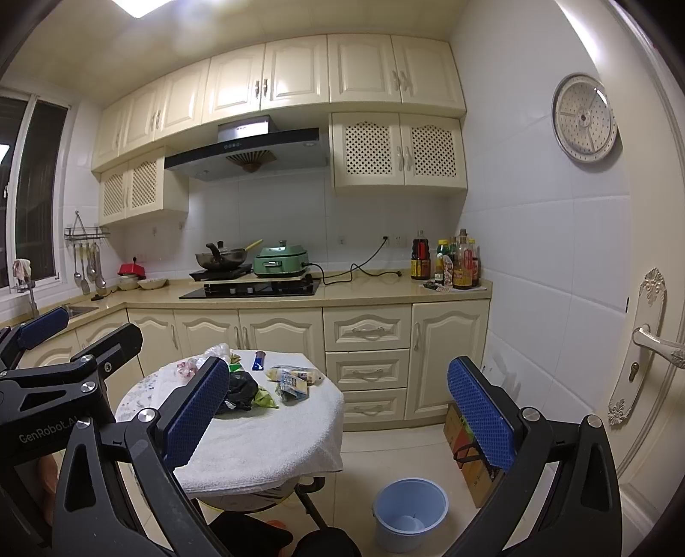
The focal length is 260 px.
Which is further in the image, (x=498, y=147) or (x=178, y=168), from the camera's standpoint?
(x=178, y=168)

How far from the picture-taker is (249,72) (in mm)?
1079

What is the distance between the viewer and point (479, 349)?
3.772 feet

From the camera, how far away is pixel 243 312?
3.804 feet

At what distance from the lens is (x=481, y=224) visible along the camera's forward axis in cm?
116.0

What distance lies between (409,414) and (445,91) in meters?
1.774

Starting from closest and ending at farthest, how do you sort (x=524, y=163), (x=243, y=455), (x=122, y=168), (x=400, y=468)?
(x=243, y=455)
(x=524, y=163)
(x=400, y=468)
(x=122, y=168)

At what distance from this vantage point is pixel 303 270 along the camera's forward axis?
4.380ft

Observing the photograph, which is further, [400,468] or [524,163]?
[400,468]

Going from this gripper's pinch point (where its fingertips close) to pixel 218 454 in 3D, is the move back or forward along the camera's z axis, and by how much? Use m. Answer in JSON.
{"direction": "forward", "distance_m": 0.215}

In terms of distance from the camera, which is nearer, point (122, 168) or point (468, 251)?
point (468, 251)

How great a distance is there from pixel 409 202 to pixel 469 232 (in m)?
0.452

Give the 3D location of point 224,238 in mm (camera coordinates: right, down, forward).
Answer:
(-757, -296, 1668)

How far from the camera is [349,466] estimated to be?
103.0 centimetres

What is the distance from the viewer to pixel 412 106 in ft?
3.758

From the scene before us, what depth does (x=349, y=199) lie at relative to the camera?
159.4 centimetres

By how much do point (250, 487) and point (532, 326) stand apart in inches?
39.06

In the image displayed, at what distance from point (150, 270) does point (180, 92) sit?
52.93 inches

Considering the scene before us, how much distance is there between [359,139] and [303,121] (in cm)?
35.6

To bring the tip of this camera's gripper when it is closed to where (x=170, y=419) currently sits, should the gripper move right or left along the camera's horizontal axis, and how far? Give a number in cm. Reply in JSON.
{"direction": "left", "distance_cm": 5.9}

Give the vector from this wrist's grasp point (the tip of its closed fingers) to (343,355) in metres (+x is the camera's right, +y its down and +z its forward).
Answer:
(0.033, 0.298, 1.048)

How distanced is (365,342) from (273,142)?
1024 millimetres

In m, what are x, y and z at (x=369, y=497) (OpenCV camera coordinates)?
(0.139, 0.904, 0.831)

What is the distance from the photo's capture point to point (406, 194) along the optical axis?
1.542 metres

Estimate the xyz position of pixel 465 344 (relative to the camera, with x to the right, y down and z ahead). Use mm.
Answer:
(627, 303, 1148)

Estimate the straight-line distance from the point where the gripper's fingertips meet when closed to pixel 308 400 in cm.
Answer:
45.6

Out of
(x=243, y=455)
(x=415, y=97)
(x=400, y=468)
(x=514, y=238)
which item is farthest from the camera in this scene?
(x=415, y=97)
